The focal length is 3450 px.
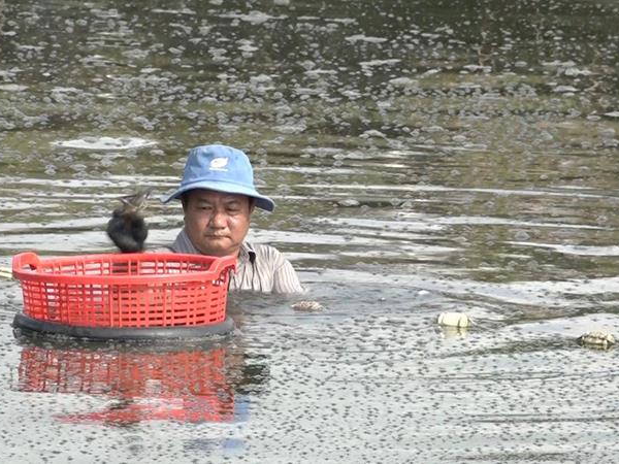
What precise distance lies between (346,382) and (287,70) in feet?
51.7

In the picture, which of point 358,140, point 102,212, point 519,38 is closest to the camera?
point 102,212

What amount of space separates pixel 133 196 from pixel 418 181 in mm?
7103

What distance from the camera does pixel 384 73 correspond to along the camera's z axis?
1123 inches

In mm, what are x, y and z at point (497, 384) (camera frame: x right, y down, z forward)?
(702, 567, 12857)

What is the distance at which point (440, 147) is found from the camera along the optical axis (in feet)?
76.9

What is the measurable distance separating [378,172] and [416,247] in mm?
3624

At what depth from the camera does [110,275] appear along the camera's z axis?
13128 millimetres

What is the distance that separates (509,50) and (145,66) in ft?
15.3

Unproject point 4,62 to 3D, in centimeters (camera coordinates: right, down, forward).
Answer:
(-250, -139, 2825)

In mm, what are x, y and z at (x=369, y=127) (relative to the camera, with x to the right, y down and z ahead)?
(429, -745, 24535)

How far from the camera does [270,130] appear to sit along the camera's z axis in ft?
78.2

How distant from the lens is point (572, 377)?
43.1 ft

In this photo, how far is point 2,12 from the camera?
32.9 m

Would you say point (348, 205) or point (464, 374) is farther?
point (348, 205)

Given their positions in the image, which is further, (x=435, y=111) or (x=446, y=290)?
(x=435, y=111)

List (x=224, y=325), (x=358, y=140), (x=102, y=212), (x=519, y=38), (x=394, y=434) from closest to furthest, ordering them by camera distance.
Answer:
(x=394, y=434) → (x=224, y=325) → (x=102, y=212) → (x=358, y=140) → (x=519, y=38)

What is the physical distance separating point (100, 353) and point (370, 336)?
144cm

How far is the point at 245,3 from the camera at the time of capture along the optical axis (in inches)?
1391

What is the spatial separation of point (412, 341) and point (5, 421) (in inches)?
121

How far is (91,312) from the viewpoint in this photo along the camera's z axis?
44.3ft

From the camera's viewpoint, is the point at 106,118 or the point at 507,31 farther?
the point at 507,31

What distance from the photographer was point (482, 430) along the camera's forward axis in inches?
456
